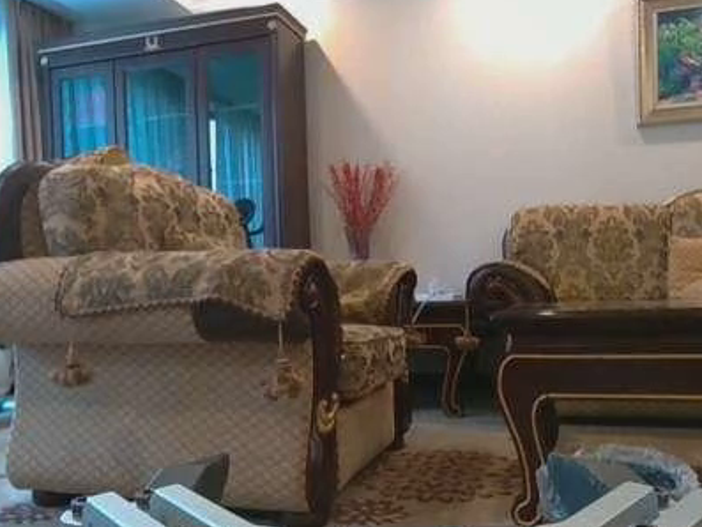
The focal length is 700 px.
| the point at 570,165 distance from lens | 3.6 m |
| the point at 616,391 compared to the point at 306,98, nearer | The point at 616,391 |
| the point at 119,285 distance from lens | 1.6 m |
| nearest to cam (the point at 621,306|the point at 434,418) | The point at 621,306 |
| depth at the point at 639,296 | 3.2 m |
